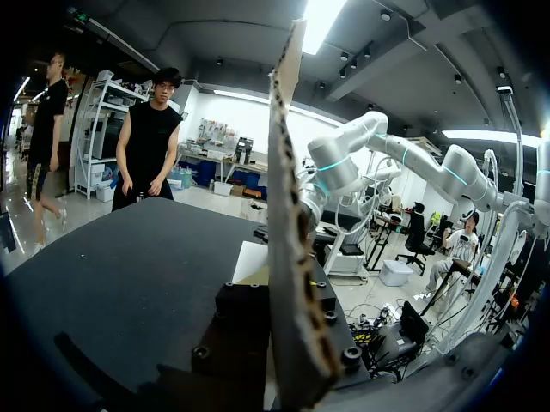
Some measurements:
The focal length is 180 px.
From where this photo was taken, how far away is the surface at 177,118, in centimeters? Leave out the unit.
109
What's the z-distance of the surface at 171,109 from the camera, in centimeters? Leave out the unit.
104
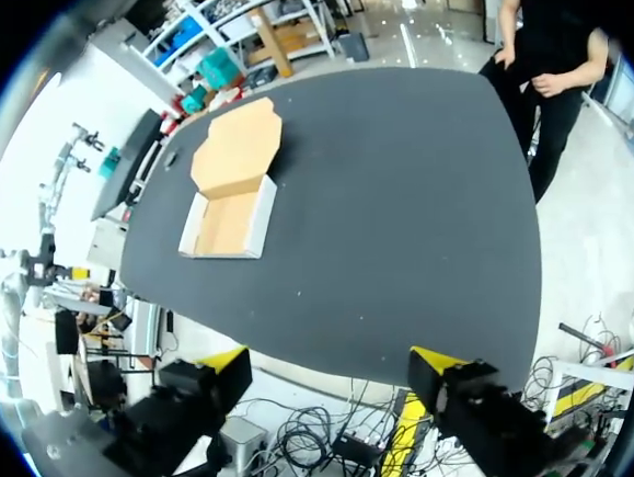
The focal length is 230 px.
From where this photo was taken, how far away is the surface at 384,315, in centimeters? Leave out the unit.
28
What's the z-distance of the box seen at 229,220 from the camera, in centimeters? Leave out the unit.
45
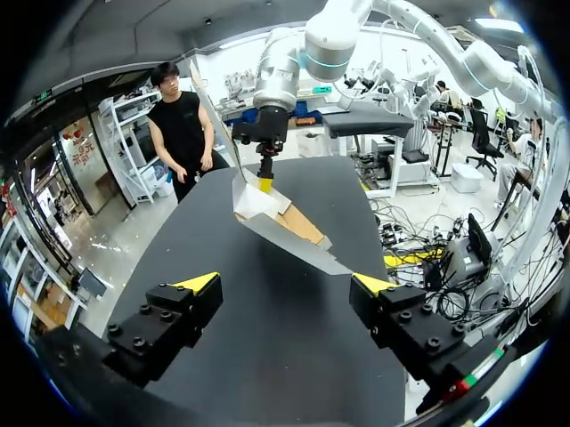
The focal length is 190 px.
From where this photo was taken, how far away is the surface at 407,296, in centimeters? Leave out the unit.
6
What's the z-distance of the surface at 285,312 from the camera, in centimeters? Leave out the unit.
29
